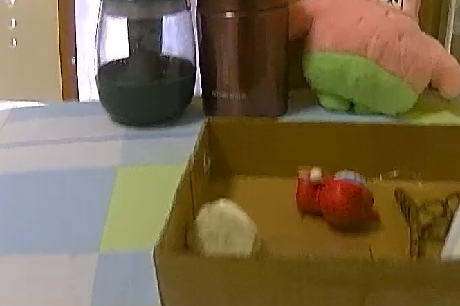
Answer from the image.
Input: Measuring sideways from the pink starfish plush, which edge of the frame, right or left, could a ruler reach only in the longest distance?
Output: left
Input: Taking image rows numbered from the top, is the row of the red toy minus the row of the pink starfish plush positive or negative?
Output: positive
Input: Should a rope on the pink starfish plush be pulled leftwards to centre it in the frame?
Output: yes
